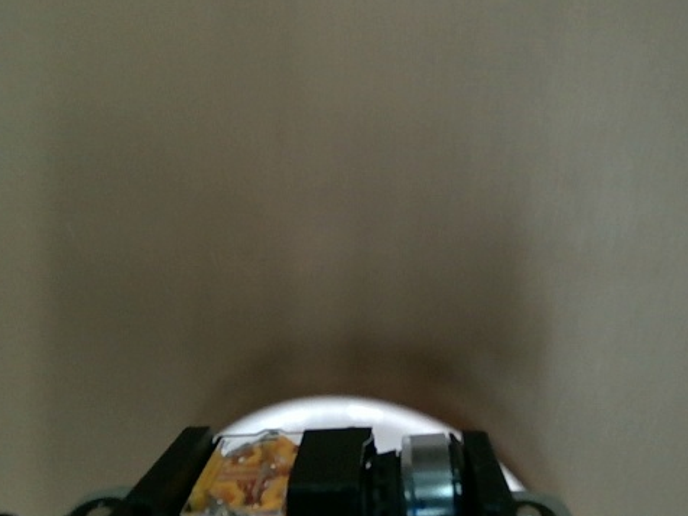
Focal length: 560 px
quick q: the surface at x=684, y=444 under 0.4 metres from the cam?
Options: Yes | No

Yes

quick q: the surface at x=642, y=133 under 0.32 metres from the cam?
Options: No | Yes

Yes

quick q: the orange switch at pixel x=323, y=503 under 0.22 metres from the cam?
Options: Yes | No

Yes

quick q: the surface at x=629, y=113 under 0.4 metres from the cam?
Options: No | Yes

Yes

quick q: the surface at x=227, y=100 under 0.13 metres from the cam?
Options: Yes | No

No

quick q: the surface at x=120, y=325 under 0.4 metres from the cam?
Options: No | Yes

Yes

